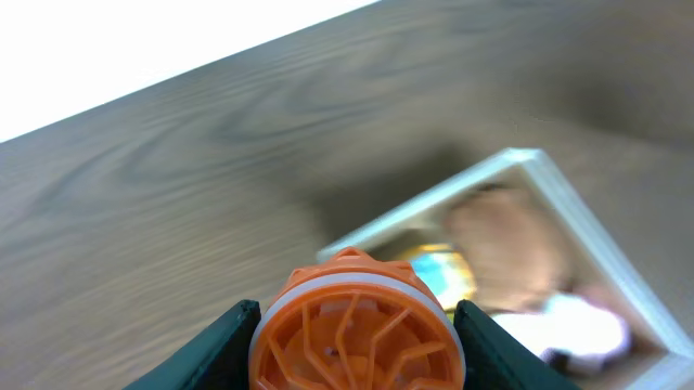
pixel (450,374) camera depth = 7.5 centimeters
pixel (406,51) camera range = 45.4 centimeters
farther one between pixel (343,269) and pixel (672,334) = Pixel (672,334)
